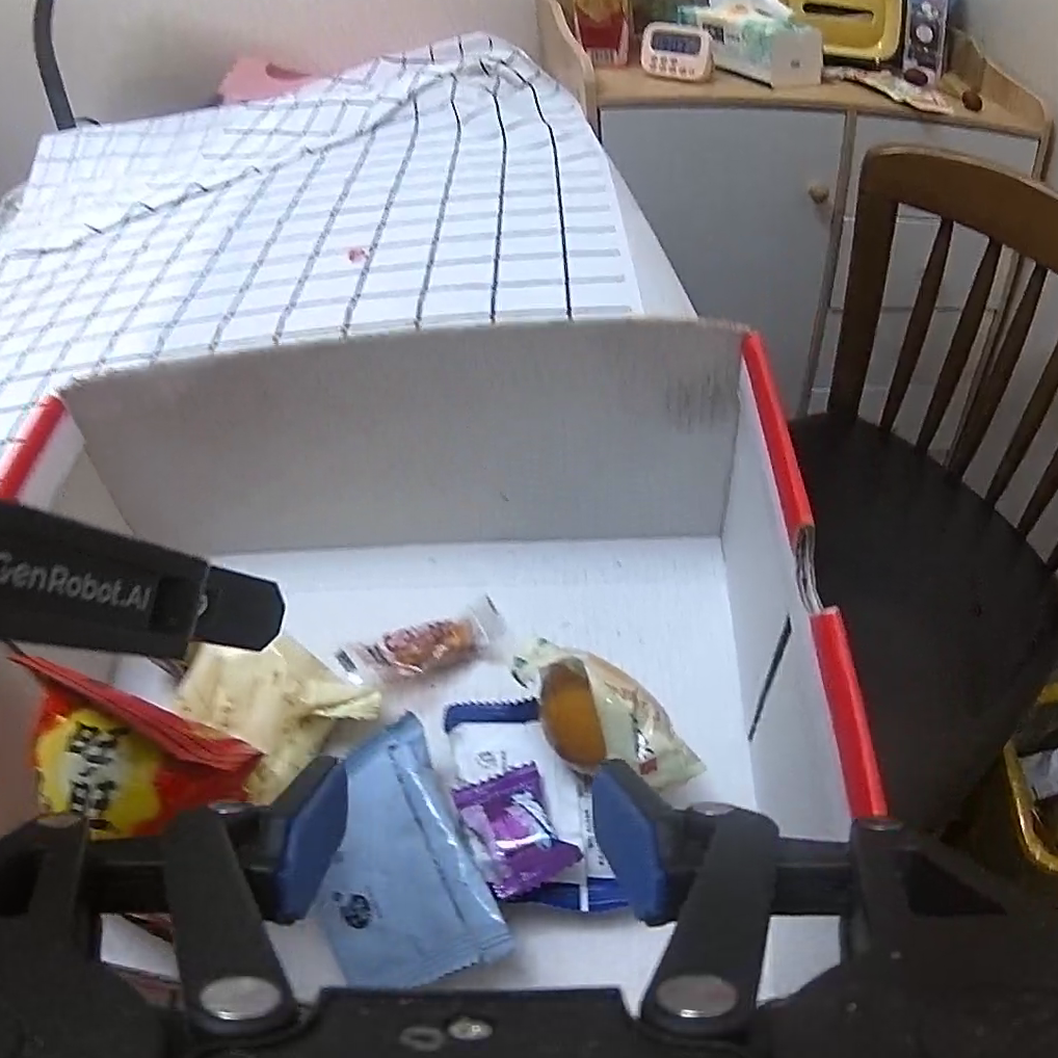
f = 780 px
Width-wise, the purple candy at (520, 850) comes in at 2.5 centimeters.
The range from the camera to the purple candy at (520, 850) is 22.8 centimeters.
